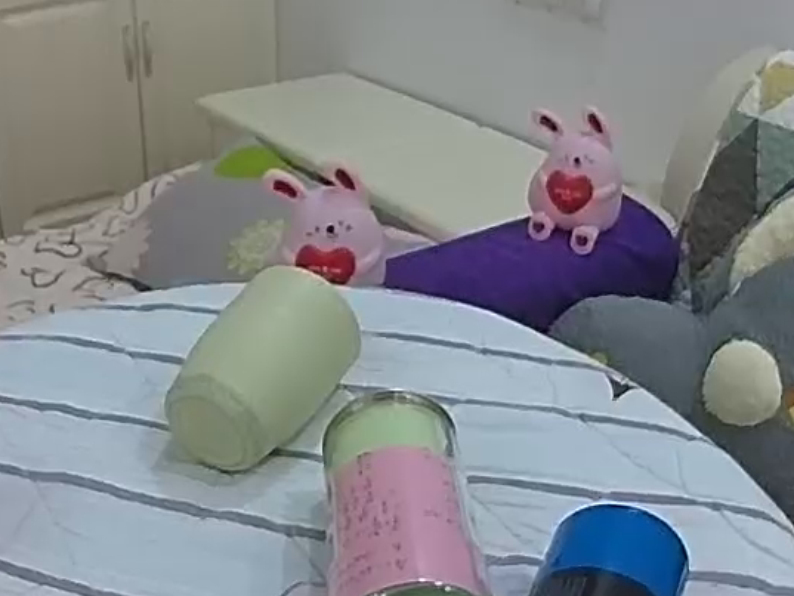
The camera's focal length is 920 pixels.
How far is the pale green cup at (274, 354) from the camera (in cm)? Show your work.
Actual span ≈ 12.4 cm
Endpoints: (189, 457), (333, 284)
Span in pixels = √((333 - 189)² + (457 - 284)²) = 225 px
Depth = focal length × actual span / span in pixels = 920 × 12.4 / 225 = 50.7 cm
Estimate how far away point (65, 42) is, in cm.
200.8
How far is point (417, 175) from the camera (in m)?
1.504
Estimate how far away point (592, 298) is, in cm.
98.3
